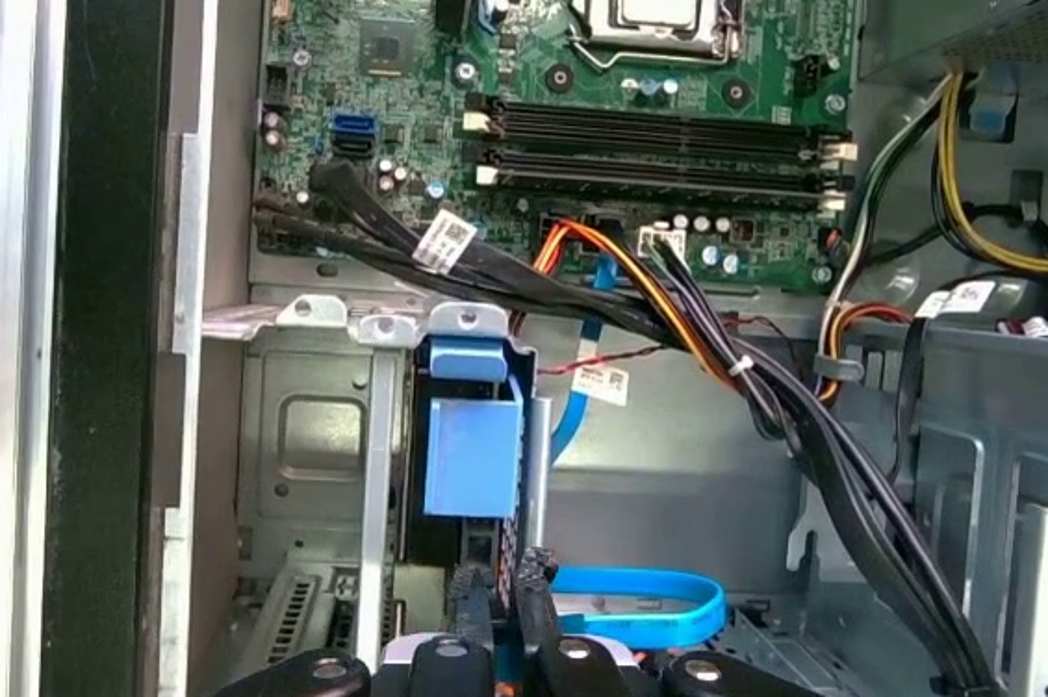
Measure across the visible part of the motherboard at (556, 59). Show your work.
Physical span: about 24.3 cm
Endpoints: (266, 44), (850, 75)
Span in the image = sqrt((850 - 266)^2 + (75 - 44)^2) = 585 px
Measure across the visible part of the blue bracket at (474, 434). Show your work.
Physical span: about 4.0 cm
Endpoints: (472, 515), (477, 337)
Span in the image = sqrt((477 - 472)^2 + (515 - 337)^2) = 178 px
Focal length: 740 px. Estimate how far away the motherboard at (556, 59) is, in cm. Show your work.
Distance = focal length * physical span / span in the image = 740 * 24.3 / 585 = 30.7 cm
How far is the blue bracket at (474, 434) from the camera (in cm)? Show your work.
Distance = focal length * physical span / span in the image = 740 * 4.0 / 178 = 16.6 cm
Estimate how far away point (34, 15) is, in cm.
30.5
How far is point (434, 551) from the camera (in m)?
0.17
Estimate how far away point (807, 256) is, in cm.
31.0
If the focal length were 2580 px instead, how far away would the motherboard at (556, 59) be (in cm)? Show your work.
Distance = focal length * physical span / span in the image = 2580 * 24.3 / 585 = 107.2 cm
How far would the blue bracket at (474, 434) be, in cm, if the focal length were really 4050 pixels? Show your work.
Distance = focal length * physical span / span in the image = 4050 * 4.0 / 178 = 91.0 cm
